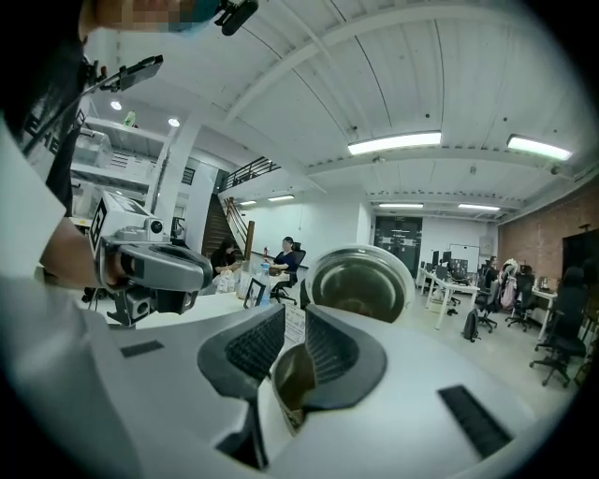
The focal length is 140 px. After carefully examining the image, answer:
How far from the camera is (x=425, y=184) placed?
8.618 ft

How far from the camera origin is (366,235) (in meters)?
4.221

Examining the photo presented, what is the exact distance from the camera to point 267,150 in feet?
7.814

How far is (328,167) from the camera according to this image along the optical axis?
2808 mm

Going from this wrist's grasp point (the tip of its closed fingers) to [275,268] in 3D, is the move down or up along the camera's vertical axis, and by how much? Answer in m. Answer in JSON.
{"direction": "down", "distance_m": 0.469}

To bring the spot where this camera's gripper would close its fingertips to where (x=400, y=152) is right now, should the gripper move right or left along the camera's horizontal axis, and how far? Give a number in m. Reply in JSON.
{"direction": "right", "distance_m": 1.745}

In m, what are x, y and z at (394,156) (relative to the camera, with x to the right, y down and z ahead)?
(1.654, -1.386, 1.947)

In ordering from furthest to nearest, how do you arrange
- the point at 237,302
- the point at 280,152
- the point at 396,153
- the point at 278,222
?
the point at 278,222 → the point at 280,152 → the point at 396,153 → the point at 237,302

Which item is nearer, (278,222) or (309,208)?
(309,208)

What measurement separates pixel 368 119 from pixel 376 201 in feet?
10.391

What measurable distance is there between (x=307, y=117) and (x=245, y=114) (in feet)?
3.142

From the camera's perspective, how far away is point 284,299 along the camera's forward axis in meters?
2.428

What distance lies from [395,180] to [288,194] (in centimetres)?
342.5

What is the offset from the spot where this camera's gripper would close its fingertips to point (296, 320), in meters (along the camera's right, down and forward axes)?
(0.002, 0.240, 0.351)

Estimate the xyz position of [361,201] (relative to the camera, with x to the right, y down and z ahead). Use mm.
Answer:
(1784, -1005, 3683)

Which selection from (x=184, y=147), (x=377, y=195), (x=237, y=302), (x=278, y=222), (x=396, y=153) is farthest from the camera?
(x=278, y=222)

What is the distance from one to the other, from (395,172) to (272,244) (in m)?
4.580

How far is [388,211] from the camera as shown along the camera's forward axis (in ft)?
14.486

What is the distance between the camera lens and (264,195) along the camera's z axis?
516.3 cm

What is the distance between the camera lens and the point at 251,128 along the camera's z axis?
2.003 m

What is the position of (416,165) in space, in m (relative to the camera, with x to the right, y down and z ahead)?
(2.323, -1.426, 2.116)

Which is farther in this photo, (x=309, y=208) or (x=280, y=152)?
(x=309, y=208)

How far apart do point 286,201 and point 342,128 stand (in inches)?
141.19

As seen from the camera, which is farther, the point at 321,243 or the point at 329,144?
the point at 321,243

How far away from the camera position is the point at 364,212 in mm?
3937

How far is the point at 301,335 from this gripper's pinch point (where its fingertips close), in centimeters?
43.1

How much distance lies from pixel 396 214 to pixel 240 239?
557.0 centimetres
